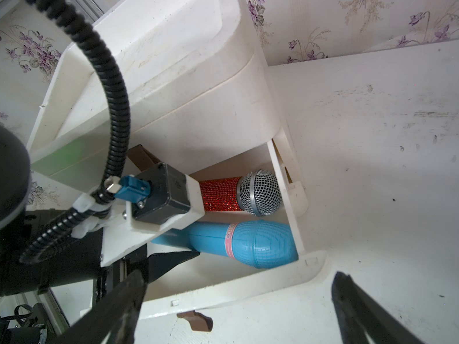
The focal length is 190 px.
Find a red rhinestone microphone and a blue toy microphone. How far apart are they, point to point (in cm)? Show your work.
Red rhinestone microphone: at (222, 195), depth: about 23.8 cm
Blue toy microphone: at (255, 243), depth: about 19.3 cm
Gap across the image: about 5.4 cm
Depth gap = 23.8 - 19.3 = 4.5 cm
Straight-line distance = sqrt(gap across the image^2 + depth gap^2) = sqrt(5.4^2 + 4.5^2) = 7.0 cm
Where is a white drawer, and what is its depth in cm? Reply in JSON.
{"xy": [225, 288], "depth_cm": 16.1}
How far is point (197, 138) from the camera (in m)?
0.186
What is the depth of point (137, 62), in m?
0.232
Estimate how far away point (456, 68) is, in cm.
30.8
